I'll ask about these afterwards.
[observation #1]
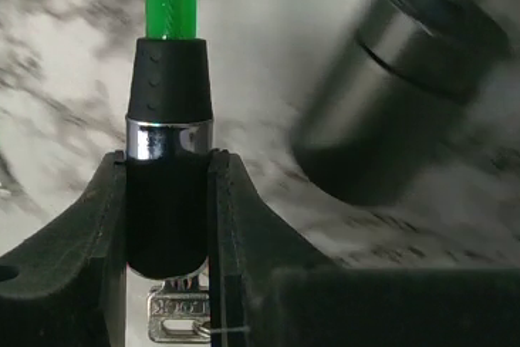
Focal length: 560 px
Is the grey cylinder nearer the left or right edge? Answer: Right.
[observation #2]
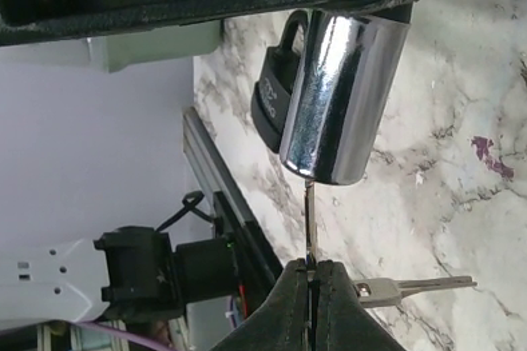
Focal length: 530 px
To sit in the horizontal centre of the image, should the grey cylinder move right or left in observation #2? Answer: Left.
